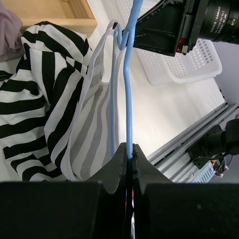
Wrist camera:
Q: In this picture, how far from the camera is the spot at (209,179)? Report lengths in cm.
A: The camera is 55.9 centimetres from the spot at (209,179).
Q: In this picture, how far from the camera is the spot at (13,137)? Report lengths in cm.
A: The camera is 32.4 centimetres from the spot at (13,137).
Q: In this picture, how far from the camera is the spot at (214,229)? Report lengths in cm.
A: The camera is 2.8 centimetres from the spot at (214,229).
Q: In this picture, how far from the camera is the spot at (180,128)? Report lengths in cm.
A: The camera is 56.4 centimetres from the spot at (180,128).
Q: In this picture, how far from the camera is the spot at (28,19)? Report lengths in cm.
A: The camera is 36.5 centimetres from the spot at (28,19).
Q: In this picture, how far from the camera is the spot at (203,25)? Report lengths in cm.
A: The camera is 23.6 centimetres from the spot at (203,25).
